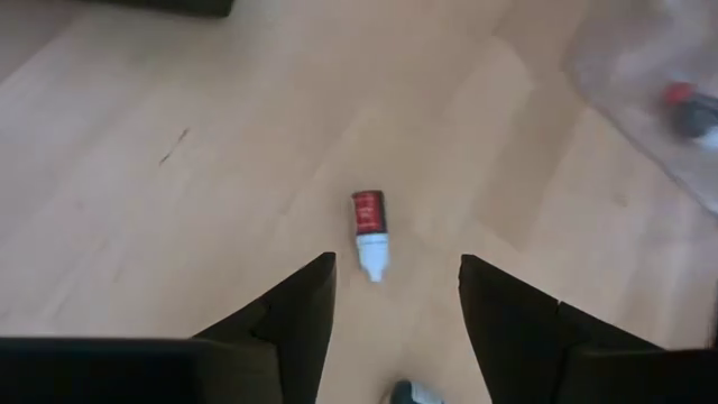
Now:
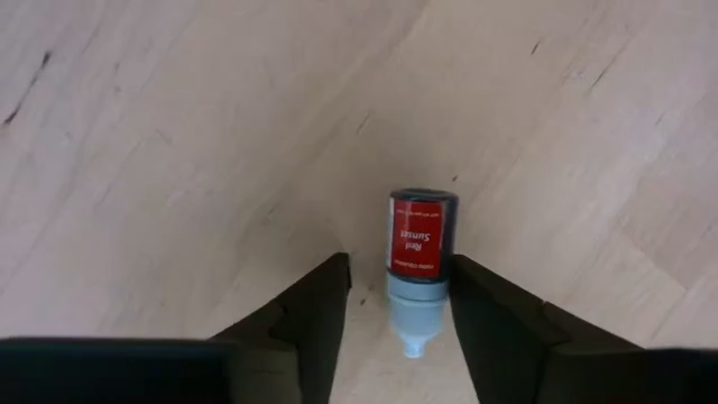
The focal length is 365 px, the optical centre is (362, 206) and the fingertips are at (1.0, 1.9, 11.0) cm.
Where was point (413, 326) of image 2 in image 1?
[371, 260]
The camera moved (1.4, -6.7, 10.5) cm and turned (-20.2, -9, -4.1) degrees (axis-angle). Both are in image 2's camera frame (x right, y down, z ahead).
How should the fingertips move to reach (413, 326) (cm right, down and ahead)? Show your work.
In image 1: (371, 260)
Lens distortion: small
With the camera's turn undone = (371, 260) rotated by (20.2, 9, 4.1) degrees = (431, 132)
Parallax in y = 132 − 326 = -194 px
Pixels from centre = 132 − 206 = -74 px
Depth = (focal length × move down − pixels from centre × move ahead) ÷ parallax = (365 × (-6.7) − (-74) × 10.5) ÷ (-194) = (-2445.5 − (-777)) ÷ (-194) = -1668.5 ÷ (-194) = 8.6 cm
Right of the camera = (x − centre x) × depth ÷ focal length = (413 − 362) × 8.6 ÷ 365 = 1.2 cm
Down from the camera = (y − centre y) × depth ÷ focal length = (326 − 206) × 8.6 ÷ 365 = 2.8 cm
From the fingertips = (right, down, depth) − fingertips = (1.2, 2.8, 8.6) − (1.0, 1.9, 11.0) = (0.2, 0.9, -2.4) cm
Would the fingertips close on that exact spot? maybe
